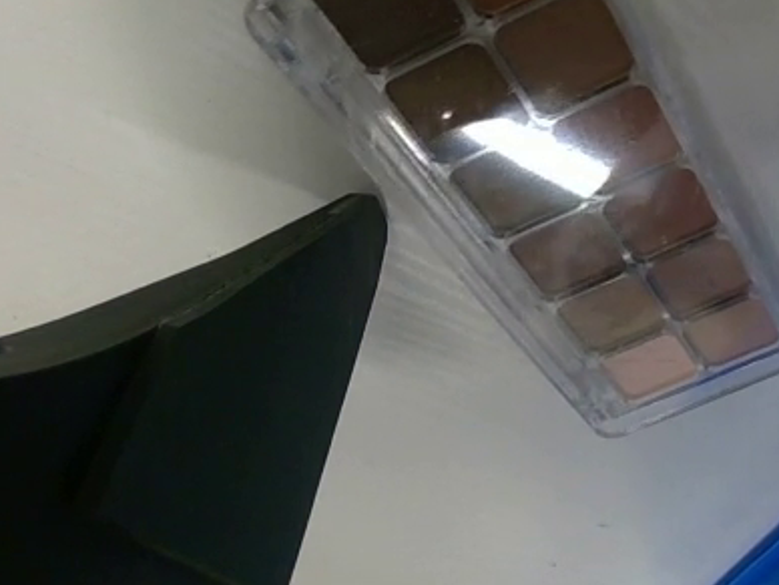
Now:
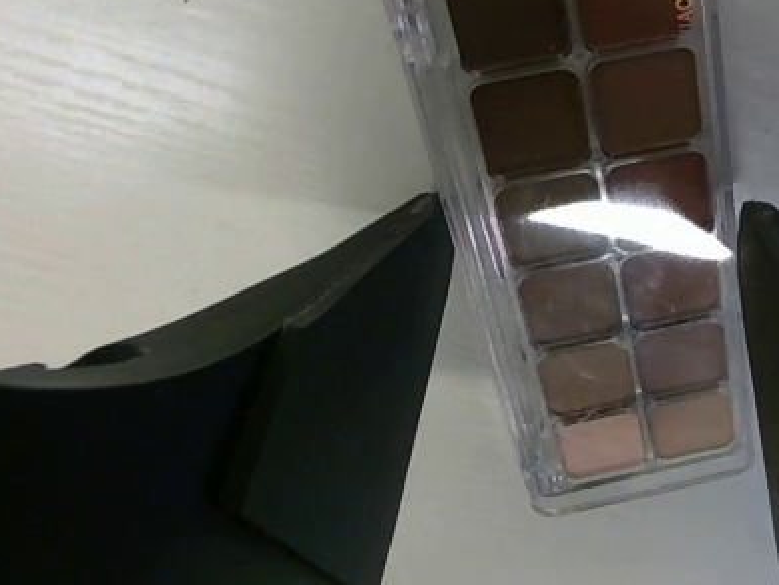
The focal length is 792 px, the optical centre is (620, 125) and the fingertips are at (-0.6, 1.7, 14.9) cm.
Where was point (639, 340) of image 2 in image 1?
[648, 271]
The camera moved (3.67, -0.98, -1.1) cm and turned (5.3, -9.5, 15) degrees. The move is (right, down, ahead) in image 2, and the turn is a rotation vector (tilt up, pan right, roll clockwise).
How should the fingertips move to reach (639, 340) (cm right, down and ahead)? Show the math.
Same point in image 1: (648, 271)
Lens distortion: small
Corrected for the turn = (648, 271) rotated by (-5.3, 9.5, -15) degrees = (831, 322)
Disparity in x = 831 - 639 = 192 px
Pixels from centre = 831 - 620 = 211 px
Depth = (focal length × move right - pixels from centre × move ahead) / disparity = (792 × 3.67 - 211 × (-1.1)) / 192 = (2906.64 - (-232.1)) / 192 = 3138.74 / 192 = 16.3 cm
Right of the camera = (x - centre x) × depth / focal length = (639 - 620) × 16.3 / 792 = 0.4 cm
Down from the camera = (y - centre y) × depth / focal length = (340 - 125) × 16.3 / 792 = 4.4 cm
From the fingertips = (right, down, depth) - fingertips = (0.4, 4.4, 16.3) - (-0.6, 1.7, 14.9) = (1.0, 2.7, 1.4) cm
Would the fingertips close on that exact spot? no
